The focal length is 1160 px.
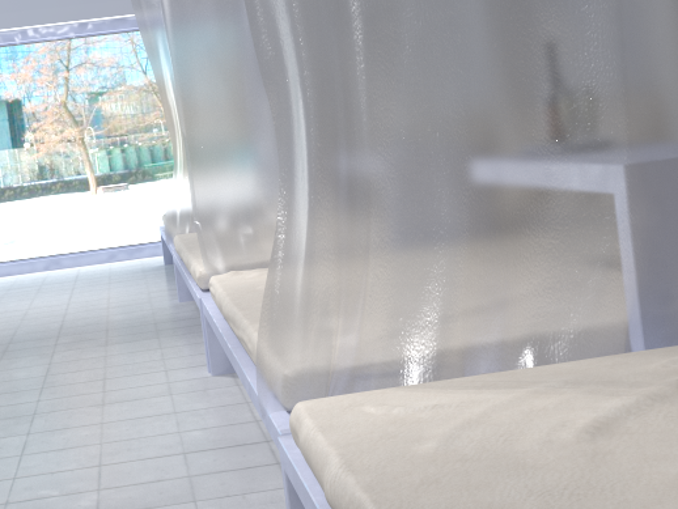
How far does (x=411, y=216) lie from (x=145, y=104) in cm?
902

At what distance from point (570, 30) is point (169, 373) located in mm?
2682

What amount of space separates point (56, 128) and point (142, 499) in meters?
8.39

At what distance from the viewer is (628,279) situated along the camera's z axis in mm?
2439

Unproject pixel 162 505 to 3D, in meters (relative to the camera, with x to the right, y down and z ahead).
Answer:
(-0.45, 0.64, 2.96)

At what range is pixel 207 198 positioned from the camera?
4509 mm

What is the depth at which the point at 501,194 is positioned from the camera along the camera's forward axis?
7.93 feet

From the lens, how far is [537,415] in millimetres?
1901

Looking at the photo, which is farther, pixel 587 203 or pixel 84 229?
pixel 84 229

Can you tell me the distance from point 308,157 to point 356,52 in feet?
0.79

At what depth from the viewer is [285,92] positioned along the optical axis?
236 centimetres

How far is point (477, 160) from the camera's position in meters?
2.37

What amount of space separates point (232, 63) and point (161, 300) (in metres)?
2.66

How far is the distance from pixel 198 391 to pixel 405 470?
2.62 metres

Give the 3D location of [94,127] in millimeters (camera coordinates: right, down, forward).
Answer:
(-2352, -1223, 10997)

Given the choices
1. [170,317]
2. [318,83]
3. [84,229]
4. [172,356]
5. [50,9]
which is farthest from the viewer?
[84,229]

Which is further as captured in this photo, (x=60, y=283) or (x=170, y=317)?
(x=60, y=283)

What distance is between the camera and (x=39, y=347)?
5.63 metres

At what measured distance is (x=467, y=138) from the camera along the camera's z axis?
237 centimetres

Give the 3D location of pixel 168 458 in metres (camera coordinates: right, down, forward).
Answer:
(-0.50, 0.60, 3.40)

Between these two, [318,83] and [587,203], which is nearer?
[318,83]

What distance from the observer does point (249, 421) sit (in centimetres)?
373

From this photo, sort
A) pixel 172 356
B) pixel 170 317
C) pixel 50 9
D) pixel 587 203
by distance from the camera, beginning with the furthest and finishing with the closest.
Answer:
pixel 50 9
pixel 170 317
pixel 172 356
pixel 587 203
